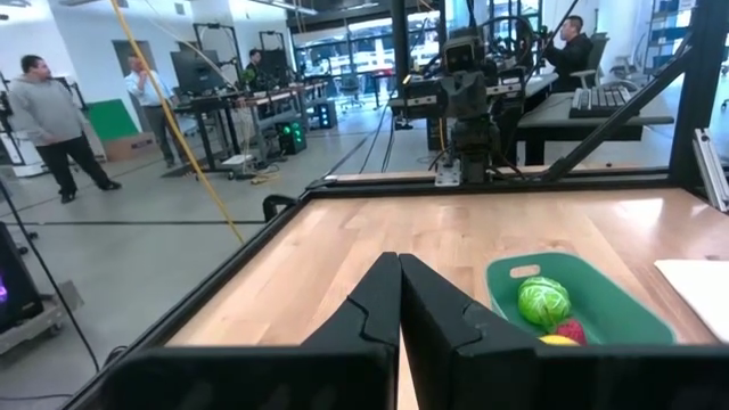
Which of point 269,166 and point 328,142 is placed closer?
point 269,166

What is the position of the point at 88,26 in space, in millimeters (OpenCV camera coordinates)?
(-3987, -2599, 5209)

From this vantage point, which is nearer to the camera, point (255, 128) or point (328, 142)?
point (255, 128)

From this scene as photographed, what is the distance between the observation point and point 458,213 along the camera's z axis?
0.677m

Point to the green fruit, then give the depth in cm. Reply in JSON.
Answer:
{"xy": [543, 301], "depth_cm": 35.3}

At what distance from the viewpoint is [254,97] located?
4232 millimetres

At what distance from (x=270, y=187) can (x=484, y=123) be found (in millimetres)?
3148

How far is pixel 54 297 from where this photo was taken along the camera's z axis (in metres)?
2.075

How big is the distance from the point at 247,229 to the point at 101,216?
187.2 cm

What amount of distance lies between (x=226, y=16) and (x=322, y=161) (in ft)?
8.280

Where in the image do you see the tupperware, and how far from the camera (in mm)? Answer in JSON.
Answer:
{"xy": [604, 304], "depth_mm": 351}

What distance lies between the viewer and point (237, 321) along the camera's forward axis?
1.479 feet

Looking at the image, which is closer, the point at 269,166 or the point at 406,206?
the point at 406,206

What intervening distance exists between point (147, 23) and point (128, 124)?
5.502 ft

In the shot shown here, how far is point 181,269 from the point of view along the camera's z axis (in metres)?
2.428

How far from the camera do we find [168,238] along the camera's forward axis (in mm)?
2970

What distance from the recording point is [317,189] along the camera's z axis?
2.815ft

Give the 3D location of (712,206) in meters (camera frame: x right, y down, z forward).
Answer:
(0.550, -0.003, 0.581)

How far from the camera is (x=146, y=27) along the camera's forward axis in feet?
15.712
